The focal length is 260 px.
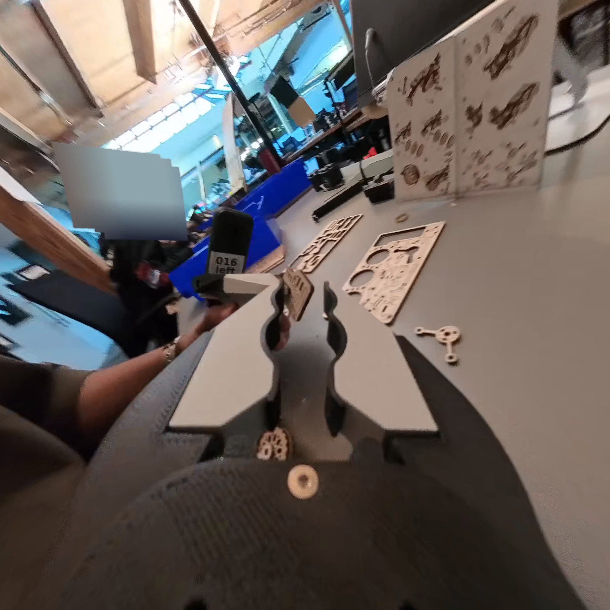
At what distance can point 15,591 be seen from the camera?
0.160 metres

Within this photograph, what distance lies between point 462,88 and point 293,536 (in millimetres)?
406

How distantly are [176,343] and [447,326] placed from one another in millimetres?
315

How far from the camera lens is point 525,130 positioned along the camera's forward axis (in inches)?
9.89

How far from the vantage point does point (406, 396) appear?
71 mm

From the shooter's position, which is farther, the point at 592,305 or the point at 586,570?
the point at 592,305

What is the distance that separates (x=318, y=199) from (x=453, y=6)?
0.522m

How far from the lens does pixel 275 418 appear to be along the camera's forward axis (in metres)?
0.077

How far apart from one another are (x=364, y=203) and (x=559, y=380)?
462mm

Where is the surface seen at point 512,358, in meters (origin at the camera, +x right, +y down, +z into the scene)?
(0.128, 0.033, 0.158)

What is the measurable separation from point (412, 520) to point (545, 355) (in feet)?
0.526

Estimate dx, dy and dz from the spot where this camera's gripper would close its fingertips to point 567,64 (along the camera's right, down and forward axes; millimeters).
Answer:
(300, -260, 139)

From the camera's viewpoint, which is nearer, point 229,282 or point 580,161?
point 229,282

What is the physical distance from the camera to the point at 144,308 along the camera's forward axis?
1213mm

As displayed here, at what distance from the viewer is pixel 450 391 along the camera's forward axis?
0.072m

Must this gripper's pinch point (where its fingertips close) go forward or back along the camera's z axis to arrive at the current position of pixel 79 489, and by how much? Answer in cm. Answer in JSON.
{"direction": "back", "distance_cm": 10.1}

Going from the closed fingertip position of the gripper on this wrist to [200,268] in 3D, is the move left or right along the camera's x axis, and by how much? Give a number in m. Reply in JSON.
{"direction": "left", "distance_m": 0.254}

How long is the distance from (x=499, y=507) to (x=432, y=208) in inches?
14.63

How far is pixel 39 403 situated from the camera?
29.6 cm

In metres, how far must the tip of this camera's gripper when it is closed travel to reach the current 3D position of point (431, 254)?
0.191

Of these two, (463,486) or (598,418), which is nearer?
(463,486)

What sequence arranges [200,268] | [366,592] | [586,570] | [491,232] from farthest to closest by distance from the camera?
[200,268] > [491,232] > [586,570] > [366,592]

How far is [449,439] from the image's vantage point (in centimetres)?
6.1

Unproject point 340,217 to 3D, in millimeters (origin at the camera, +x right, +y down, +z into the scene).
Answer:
(75, -187, 545)

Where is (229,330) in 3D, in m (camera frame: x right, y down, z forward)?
(-0.028, 0.010, 0.095)

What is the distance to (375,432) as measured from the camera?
2.55 inches

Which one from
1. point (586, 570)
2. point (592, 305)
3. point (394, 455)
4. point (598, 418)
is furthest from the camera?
point (592, 305)
